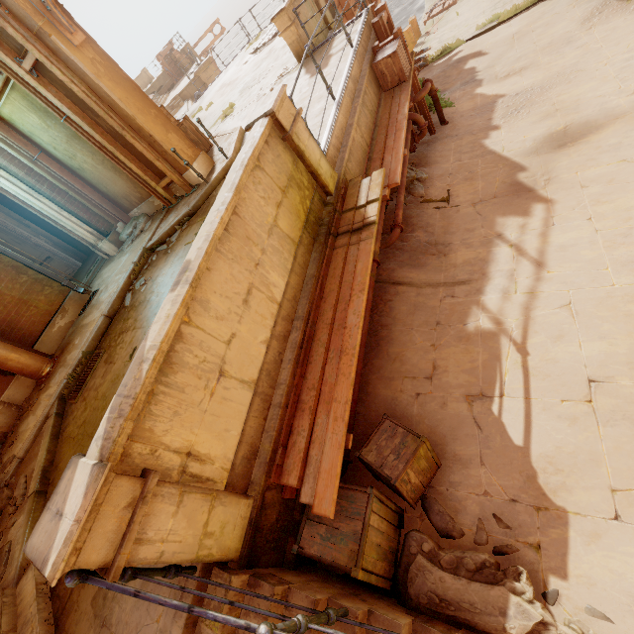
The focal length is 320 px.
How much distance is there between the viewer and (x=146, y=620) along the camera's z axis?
106 inches

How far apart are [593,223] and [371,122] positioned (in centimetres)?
452

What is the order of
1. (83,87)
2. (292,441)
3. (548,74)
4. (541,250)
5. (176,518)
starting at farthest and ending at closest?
(548,74)
(83,87)
(541,250)
(292,441)
(176,518)

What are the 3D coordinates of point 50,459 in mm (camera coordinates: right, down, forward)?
(-4402, 2344, 5227)

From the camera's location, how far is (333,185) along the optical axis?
507 cm

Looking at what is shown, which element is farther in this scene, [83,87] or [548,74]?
[548,74]

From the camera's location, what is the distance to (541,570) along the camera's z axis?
275 cm

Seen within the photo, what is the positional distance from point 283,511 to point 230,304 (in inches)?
88.4

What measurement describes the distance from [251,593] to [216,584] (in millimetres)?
278

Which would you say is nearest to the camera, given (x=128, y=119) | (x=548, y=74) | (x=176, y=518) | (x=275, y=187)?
(x=176, y=518)

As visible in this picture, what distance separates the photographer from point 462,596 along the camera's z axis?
8.73ft

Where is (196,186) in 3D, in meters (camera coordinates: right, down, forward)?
(-3.03, -3.28, 7.97)

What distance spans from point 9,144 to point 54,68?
2964mm

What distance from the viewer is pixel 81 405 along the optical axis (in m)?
5.75

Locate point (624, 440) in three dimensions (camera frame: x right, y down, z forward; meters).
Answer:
(2.97, 1.19, 3.06)

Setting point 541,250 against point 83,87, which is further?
point 83,87

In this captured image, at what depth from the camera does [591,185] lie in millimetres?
5324

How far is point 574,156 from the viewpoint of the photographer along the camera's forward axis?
19.5 feet

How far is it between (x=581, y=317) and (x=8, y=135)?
1187 centimetres

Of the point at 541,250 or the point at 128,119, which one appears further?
the point at 128,119

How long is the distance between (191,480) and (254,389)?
994mm

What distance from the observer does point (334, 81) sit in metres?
6.68

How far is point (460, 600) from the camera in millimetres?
2654
